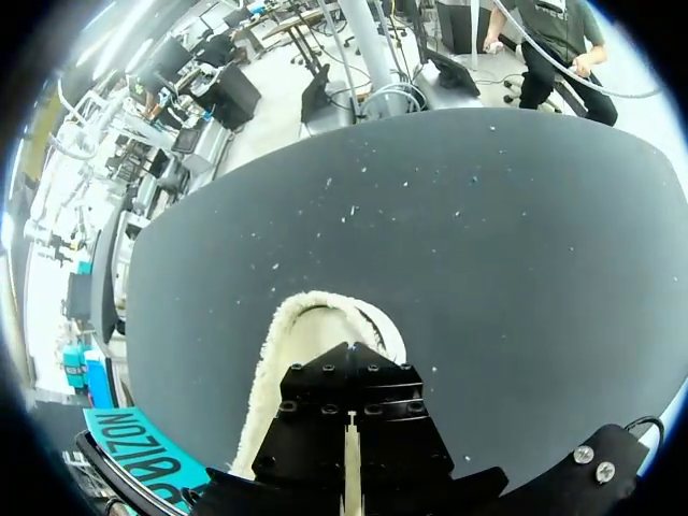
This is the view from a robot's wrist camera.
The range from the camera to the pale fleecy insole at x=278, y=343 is 11 cm.
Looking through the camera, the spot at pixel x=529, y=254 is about 12 cm away.
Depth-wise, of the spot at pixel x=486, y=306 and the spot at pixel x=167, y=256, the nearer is the spot at pixel x=486, y=306.
